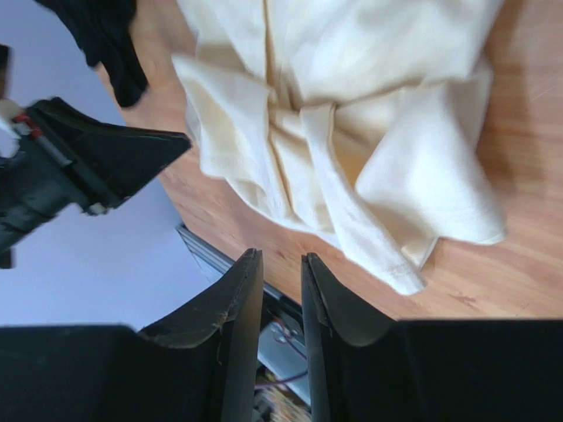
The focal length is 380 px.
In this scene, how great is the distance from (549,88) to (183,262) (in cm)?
88.8

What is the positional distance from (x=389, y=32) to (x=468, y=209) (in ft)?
0.330

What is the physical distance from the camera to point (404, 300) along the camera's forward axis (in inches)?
14.06

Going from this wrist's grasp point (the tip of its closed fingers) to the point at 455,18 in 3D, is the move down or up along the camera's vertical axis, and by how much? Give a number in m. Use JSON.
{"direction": "up", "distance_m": 0.102}

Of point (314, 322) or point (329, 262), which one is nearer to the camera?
point (314, 322)

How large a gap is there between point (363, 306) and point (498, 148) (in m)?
0.152

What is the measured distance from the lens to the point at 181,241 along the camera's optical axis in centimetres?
92.0

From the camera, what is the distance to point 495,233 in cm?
20.4

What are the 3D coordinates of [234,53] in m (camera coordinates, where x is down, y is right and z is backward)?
(-0.123, -0.037, -0.294)

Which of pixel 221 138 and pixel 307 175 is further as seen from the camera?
pixel 221 138

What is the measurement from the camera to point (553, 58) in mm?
153

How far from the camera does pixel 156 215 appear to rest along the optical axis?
33.48 inches

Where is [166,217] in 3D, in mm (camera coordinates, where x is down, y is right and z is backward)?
(14, -264, -867)

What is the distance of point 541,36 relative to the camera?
0.151 meters

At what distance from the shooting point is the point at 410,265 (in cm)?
24.3

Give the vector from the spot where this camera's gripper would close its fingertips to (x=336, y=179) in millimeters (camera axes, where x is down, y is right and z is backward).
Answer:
(-36, 34, -81)

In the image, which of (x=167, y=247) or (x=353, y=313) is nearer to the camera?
(x=353, y=313)

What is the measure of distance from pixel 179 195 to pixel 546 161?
0.609 m

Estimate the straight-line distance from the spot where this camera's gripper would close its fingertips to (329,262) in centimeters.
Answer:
28.2

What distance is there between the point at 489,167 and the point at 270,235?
32.6 centimetres

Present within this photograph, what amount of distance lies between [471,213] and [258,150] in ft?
0.495

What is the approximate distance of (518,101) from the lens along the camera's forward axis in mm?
173

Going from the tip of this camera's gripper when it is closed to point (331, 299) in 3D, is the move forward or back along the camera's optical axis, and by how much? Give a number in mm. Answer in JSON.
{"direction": "back", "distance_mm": 58}

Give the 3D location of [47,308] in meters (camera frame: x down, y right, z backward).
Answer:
(0.198, -0.477, -0.765)

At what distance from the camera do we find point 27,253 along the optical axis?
706 millimetres

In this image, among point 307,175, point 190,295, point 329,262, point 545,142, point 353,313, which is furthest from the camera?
point 190,295

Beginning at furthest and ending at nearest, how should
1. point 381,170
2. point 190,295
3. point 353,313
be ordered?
point 190,295
point 381,170
point 353,313
